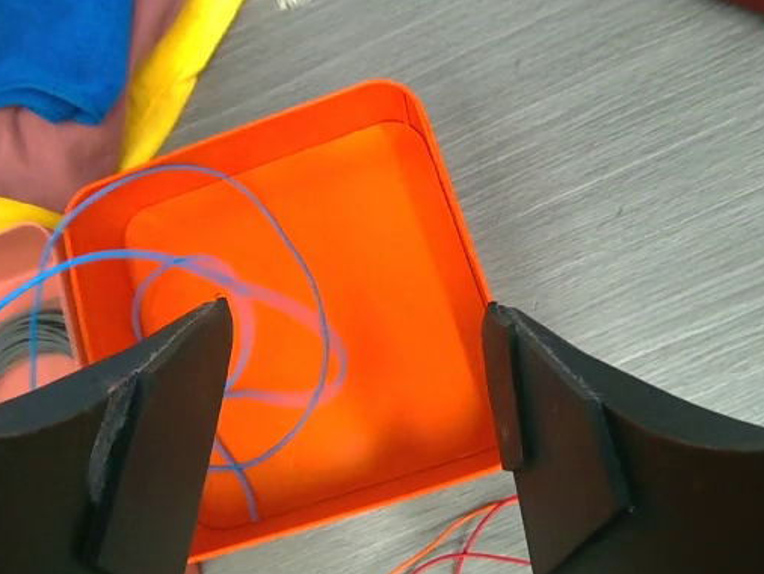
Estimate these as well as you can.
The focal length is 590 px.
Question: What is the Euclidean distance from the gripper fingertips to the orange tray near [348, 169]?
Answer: Around 0.190 m

